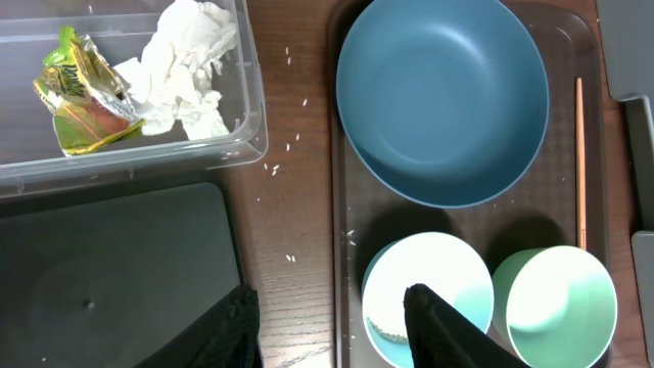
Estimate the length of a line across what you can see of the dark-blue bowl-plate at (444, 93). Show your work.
Real size ≈ 19.5 cm
Edge pixels: (337, 103), (549, 103)
Size in pixels = 549 - 337 = 212 px
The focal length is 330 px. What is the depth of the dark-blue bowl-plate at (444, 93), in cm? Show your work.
Distance = focal length * real size / size in pixels = 330 * 19.5 / 212 = 30.4 cm
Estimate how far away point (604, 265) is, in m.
0.355
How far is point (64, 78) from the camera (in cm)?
25.4
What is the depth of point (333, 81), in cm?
31.9
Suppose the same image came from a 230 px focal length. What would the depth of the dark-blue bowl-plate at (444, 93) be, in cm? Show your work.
Distance = focal length * real size / size in pixels = 230 * 19.5 / 212 = 21.2 cm
